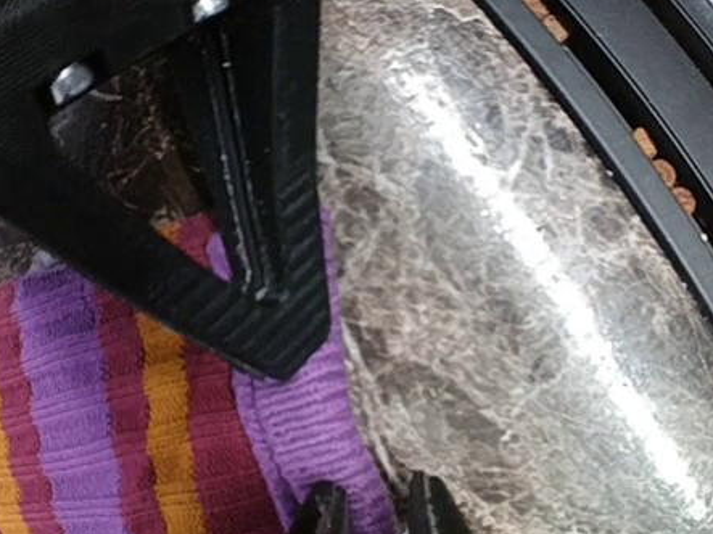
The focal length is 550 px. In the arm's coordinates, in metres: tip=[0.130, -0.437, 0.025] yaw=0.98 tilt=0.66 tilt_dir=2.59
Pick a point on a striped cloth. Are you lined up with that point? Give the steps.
Striped cloth: at (60, 446)
Going straight down, the gripper lands at: (381, 484)
Gap right in the image ≈ -0.071 m
Gap up in the image ≈ 0.004 m
Image right, in the arm's axes = (cos(yaw), sin(yaw)) = (cos(0.98), sin(0.98)) = (0.557, 0.830)
Image up, in the arm's axes = (-sin(yaw), cos(yaw)) = (-0.830, 0.557)
Move = gap right × image right + gap up × image up = -0.071 × (0.557, 0.830) + 0.004 × (-0.830, 0.557) = (-0.043, -0.057) m
Target = tip + move = (0.130, -0.437) + (-0.043, -0.057) = (0.087, -0.494) m
Length of the move = √((-0.043)² + (-0.057)²) = 0.071 m
Lined up (within 0.02 m)? 0.071 ≥ 0.02, so no
